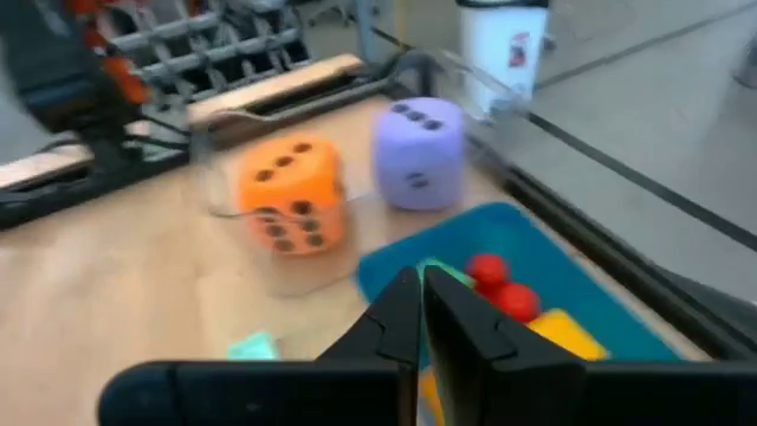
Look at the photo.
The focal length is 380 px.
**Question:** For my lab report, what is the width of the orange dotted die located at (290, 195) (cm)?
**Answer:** 8.2 cm.

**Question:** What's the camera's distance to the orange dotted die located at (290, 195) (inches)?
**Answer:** 11.7 in.

